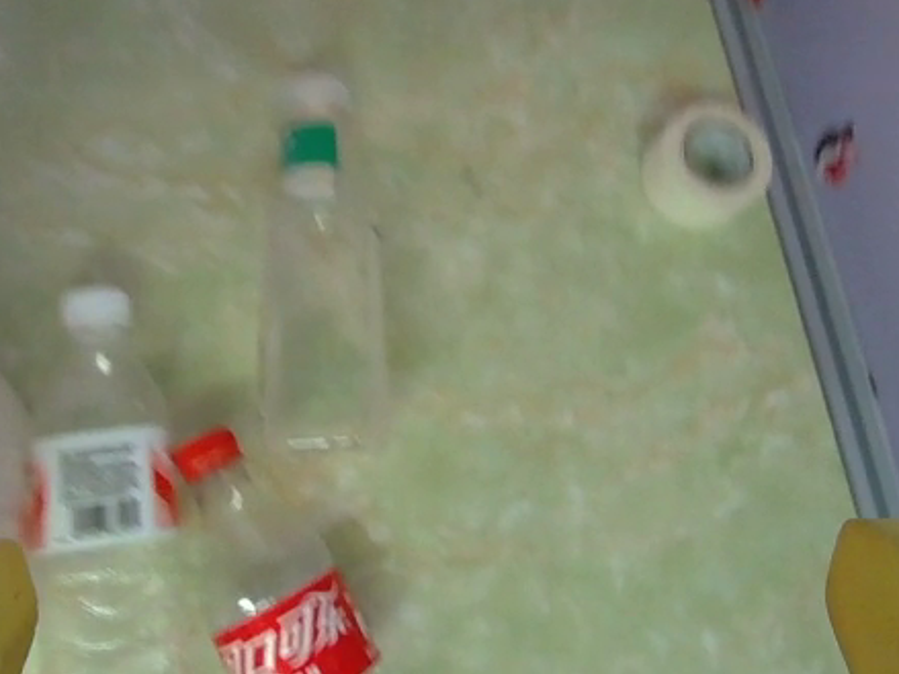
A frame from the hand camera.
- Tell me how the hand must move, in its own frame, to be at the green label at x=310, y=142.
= 0.060 meters to the left, 0.057 meters down, 0.366 meters forward
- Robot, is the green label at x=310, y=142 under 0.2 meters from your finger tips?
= no
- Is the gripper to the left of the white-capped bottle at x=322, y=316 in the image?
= no
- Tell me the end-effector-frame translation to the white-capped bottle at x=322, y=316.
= 0.052 meters to the left, 0.143 meters down, 0.319 meters forward
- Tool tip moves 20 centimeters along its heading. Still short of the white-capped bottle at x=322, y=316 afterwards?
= yes
